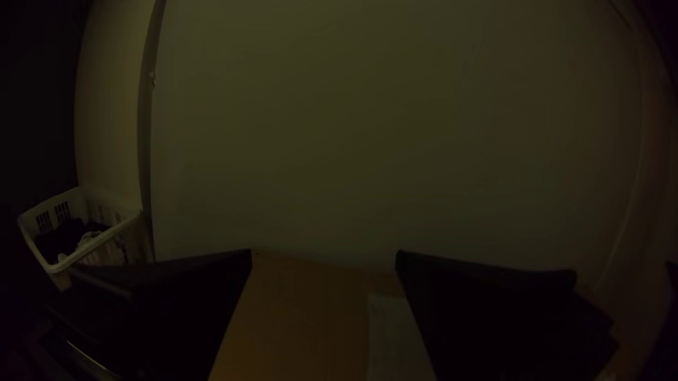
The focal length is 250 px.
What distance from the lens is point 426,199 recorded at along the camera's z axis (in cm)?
51.3

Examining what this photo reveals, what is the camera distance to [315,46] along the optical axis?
444 mm

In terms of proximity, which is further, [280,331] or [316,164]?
[316,164]

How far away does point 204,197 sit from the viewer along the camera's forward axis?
574mm

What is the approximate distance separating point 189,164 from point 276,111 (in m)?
0.27

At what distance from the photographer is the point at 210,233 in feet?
1.98

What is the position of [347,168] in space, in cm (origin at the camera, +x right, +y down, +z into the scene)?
(5.1, -5.3, 51.4)

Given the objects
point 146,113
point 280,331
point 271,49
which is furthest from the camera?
point 146,113

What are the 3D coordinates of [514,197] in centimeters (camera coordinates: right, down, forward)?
(48.3, 1.0, 48.0)

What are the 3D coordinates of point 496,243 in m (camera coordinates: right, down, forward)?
(0.459, 0.135, 0.522)

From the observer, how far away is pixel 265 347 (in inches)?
12.05

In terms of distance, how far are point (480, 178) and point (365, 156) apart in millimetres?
280

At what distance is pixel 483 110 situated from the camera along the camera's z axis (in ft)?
1.43

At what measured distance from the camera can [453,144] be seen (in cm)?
47.0

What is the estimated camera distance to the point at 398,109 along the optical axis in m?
0.47

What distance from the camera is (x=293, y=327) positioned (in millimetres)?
355

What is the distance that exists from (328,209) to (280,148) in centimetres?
17.2

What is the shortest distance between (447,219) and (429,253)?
0.322ft

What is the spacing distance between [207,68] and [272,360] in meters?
0.60

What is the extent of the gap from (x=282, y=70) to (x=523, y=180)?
0.63 metres

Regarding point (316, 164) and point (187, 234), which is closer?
point (316, 164)

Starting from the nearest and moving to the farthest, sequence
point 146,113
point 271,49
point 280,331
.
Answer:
point 280,331, point 271,49, point 146,113

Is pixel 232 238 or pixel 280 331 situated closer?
pixel 280 331
